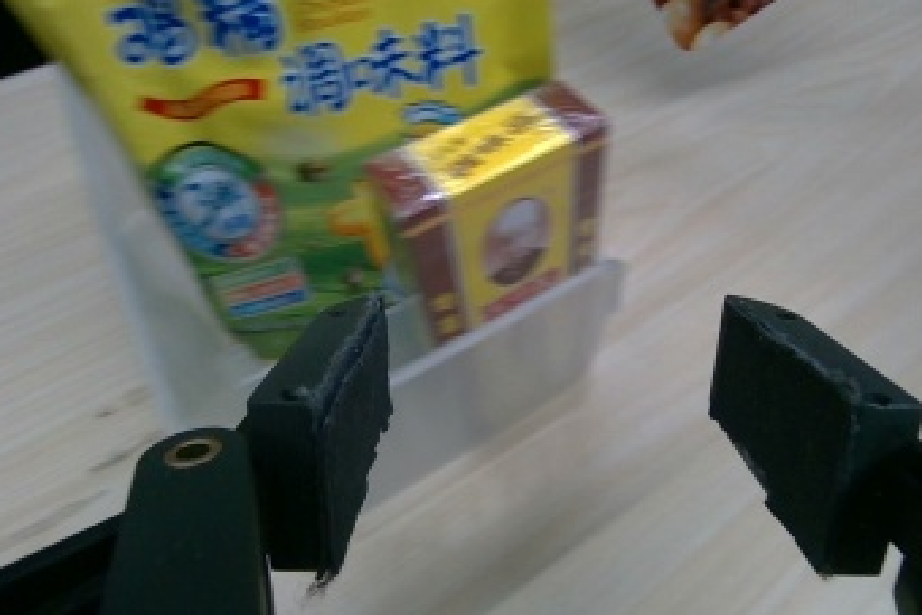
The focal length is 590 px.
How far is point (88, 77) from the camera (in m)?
0.170
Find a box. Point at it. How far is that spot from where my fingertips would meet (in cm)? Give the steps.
Where the fingertips would meet: at (552, 340), depth ≈ 11.4 cm
Box: at (486, 191), depth ≈ 14.3 cm
Ahead = object depth − fingertip depth = 14.3 − 11.4 = 2.9 cm
Right of the fingertips ≈ -1.3 cm
Down from the fingertips ≈ -3.4 cm
Total distance = √(ahead² + right² + down²) = √(2.9² + (-1.3)² + (-3.4)²) = 4.7 cm
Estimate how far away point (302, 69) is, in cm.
17.2
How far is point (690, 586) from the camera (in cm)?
19.9
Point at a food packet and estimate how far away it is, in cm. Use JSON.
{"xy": [258, 77], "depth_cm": 17.2}
